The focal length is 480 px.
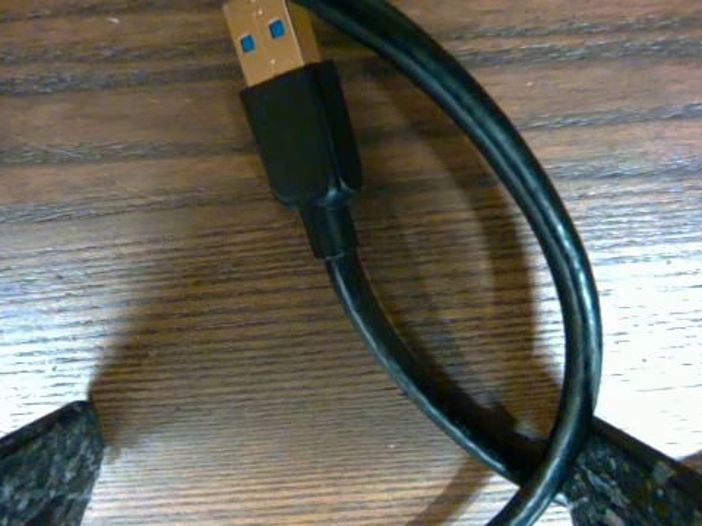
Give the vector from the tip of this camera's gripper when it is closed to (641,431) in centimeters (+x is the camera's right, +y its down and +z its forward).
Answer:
(6.4, 0.1, 0.4)

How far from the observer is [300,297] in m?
0.09

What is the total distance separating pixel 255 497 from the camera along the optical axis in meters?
0.10

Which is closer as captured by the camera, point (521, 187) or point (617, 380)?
point (521, 187)

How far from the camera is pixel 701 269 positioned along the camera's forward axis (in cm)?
8.9

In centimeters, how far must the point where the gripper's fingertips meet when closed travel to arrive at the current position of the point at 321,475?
1.4

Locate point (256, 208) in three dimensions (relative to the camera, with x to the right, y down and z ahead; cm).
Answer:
(-1.7, -1.0, 8.3)

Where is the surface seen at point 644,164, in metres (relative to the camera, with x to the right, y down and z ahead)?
(0.050, -0.017, 0.082)

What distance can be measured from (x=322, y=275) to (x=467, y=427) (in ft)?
0.14

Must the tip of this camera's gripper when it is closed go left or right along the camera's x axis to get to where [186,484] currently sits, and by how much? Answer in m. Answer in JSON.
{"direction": "left", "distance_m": 0.032}

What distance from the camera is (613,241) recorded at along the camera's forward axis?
86 millimetres

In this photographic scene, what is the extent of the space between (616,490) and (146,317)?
88 mm

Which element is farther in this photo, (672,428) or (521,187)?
(672,428)

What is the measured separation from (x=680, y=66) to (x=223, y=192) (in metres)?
0.08

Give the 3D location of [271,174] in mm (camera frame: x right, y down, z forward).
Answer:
(-13, -14, 75)

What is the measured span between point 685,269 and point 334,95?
0.235 feet

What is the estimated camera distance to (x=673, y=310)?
0.299 ft

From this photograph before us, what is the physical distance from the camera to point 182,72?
0.251 feet

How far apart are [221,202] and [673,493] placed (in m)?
0.08

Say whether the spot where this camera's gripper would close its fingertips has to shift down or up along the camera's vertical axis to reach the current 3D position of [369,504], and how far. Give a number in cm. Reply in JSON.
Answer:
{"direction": "down", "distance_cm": 2.0}

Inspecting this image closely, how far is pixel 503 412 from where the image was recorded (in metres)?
0.10

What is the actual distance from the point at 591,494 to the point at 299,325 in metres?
0.06

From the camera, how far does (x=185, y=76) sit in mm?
77

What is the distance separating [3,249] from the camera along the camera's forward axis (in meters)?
0.09
